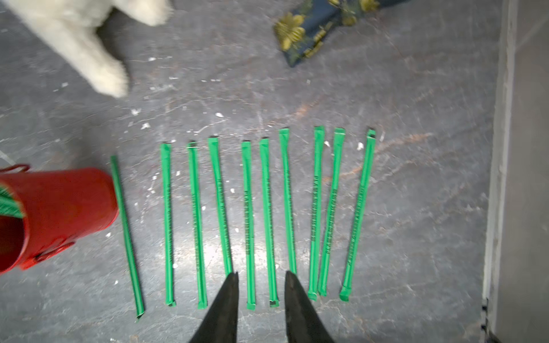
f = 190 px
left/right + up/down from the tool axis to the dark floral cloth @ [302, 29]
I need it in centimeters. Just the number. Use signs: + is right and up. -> +4.6, +13.1
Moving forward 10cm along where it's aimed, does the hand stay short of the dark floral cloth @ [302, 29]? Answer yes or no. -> Yes
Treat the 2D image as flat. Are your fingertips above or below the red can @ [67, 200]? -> Below
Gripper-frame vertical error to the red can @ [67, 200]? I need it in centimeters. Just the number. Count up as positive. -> -4.2
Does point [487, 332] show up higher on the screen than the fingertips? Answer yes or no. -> No
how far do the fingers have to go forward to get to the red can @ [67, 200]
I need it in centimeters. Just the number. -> 12.5
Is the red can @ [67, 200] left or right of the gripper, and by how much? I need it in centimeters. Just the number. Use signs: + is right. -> -23.5
